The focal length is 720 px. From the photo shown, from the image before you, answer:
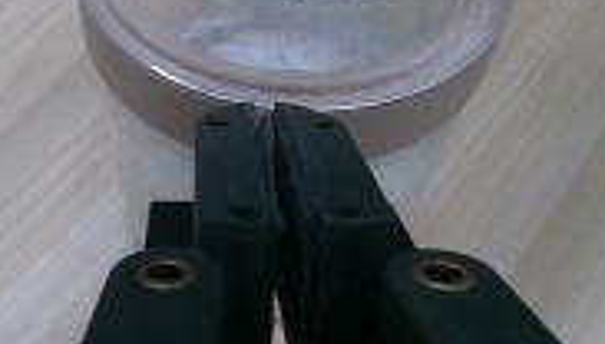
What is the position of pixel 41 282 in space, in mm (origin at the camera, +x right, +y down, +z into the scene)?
(-71, 30, 187)

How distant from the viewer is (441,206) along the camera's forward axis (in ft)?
0.691

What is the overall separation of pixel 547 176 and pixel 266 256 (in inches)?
6.25

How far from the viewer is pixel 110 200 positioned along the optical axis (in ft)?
0.664

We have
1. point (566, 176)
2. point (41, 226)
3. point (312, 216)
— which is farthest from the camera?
point (566, 176)

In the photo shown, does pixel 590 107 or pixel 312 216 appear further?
pixel 590 107

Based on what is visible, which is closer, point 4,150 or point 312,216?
point 312,216

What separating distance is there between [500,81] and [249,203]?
0.174 metres

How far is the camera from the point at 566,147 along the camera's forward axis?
0.227 meters

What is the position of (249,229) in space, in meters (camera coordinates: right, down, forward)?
(-0.006, 0.006, 0.079)

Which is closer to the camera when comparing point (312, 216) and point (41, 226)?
point (312, 216)

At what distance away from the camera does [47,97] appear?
21.9cm

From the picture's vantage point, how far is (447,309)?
0.068 meters

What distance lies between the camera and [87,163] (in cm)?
20.8

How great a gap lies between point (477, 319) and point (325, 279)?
1.9cm

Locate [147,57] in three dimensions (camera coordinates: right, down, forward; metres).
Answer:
(-0.023, -0.017, 0.106)

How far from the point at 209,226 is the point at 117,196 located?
13.2 cm

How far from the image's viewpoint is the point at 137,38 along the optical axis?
0.349 feet

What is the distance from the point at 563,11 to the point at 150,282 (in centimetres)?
22.4

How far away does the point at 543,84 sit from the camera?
23.9 cm

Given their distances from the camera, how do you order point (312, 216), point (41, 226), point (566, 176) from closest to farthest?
point (312, 216)
point (41, 226)
point (566, 176)

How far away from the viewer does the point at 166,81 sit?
107 mm

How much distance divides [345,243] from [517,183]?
15.0 centimetres
